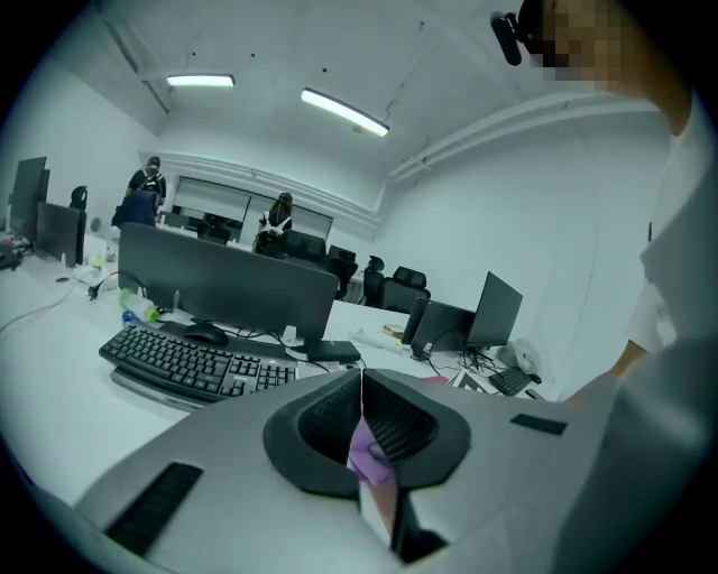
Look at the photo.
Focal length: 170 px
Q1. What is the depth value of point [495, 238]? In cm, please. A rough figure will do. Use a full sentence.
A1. Point [495, 238] lies at roughly 137 cm from the camera.

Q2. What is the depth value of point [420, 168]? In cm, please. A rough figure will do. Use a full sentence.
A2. Point [420, 168] lies at roughly 231 cm from the camera.

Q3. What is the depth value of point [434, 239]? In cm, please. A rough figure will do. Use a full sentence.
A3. Point [434, 239] lies at roughly 215 cm from the camera.

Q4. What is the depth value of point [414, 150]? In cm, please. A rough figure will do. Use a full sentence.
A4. Point [414, 150] lies at roughly 243 cm from the camera.

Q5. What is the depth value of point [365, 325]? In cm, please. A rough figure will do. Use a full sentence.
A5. Point [365, 325] lies at roughly 91 cm from the camera.

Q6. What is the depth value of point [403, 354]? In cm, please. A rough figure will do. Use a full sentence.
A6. Point [403, 354] lies at roughly 70 cm from the camera.

